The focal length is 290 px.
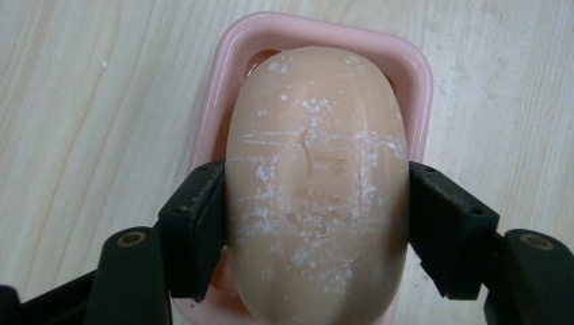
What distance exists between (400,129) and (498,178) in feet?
0.298

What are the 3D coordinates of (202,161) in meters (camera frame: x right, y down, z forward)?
(-0.033, 0.000, 0.115)

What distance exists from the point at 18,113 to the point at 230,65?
116 mm

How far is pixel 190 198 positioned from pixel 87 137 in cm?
10.6

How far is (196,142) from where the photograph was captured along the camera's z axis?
0.115m

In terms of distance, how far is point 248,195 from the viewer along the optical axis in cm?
7.7

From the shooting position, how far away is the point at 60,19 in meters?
0.148

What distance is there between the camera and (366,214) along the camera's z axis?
0.245 ft

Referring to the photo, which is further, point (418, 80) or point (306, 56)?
point (418, 80)

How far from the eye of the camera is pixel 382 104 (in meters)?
0.082

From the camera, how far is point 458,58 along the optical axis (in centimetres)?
14.4

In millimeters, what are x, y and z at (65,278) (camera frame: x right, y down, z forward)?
(-106, 55, 140)

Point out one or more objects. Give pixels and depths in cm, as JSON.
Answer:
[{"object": "shallow pink plastic dish", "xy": [416, 72], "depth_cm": 11.2}, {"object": "peach oval soap bar", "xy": [316, 176], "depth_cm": 7.4}]

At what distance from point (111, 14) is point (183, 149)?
3.12 inches

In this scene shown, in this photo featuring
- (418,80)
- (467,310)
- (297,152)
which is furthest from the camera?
(467,310)

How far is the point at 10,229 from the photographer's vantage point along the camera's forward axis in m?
0.142

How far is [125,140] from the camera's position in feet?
0.472

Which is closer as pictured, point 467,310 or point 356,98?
point 356,98
